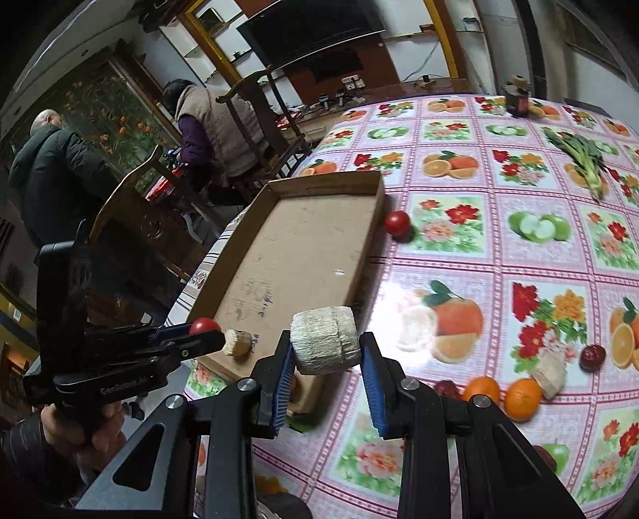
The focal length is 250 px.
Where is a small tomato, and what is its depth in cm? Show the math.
Location: (398, 223)
Edges: (384, 223), (410, 223)
Span in the image = 410 − 384 = 26 px
Actual span ≈ 3.0 cm
Distance = focal length × actual span ÷ span in the image = 250 × 3.0 ÷ 26 = 28.8 cm
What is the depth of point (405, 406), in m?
0.072
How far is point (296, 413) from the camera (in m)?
0.220
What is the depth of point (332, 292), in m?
0.277
